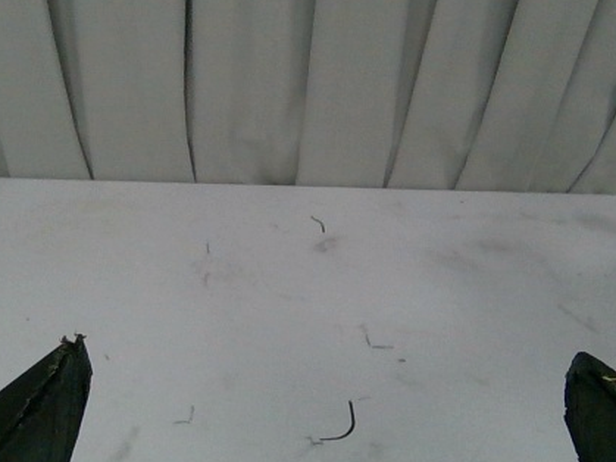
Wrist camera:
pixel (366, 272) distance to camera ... 22.3 inches
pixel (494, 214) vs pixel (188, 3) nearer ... Pixel (188, 3)
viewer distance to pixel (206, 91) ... 24.1 inches
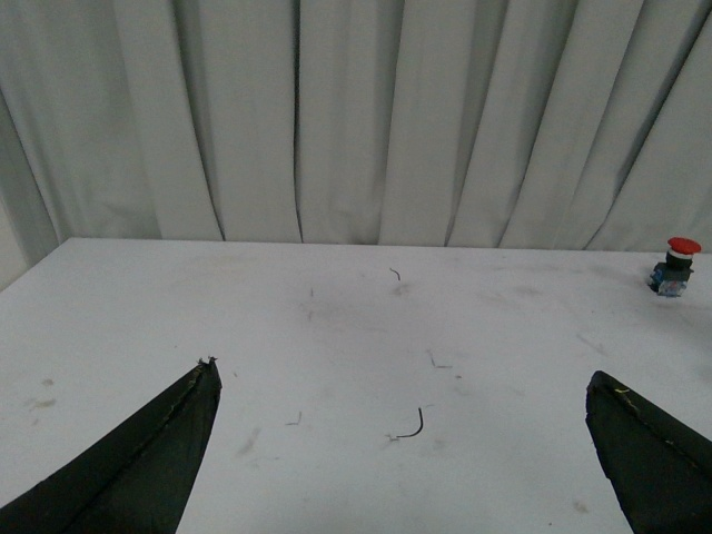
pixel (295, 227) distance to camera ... 26.7 inches
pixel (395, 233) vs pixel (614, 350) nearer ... Pixel (614, 350)
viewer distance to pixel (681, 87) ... 21.6 inches
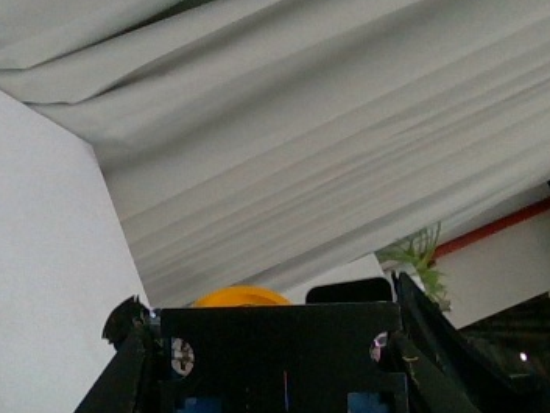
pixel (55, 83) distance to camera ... 28.7 inches
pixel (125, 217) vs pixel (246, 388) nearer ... Pixel (246, 388)
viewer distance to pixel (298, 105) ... 39.9 inches
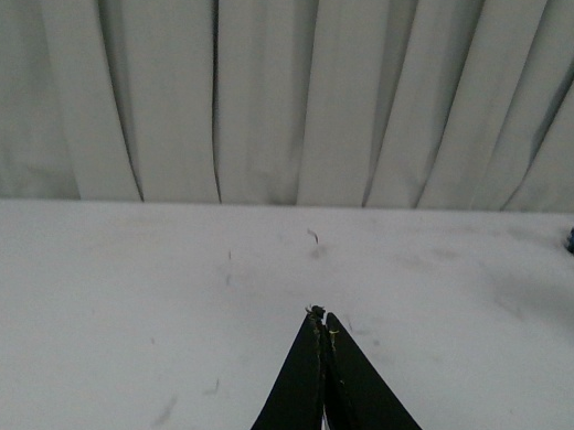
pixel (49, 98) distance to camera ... 22.8 inches
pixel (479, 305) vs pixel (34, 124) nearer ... Pixel (479, 305)
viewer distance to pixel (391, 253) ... 23.9 inches
